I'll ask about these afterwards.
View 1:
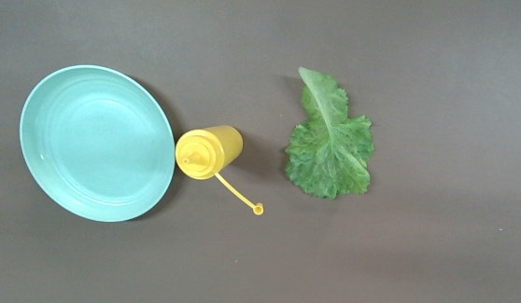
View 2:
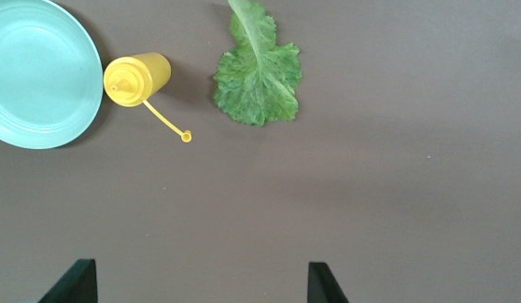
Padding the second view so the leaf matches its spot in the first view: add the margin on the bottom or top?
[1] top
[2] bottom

1

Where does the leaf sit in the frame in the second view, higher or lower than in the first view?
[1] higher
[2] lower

1

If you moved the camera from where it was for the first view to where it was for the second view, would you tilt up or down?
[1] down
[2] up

1

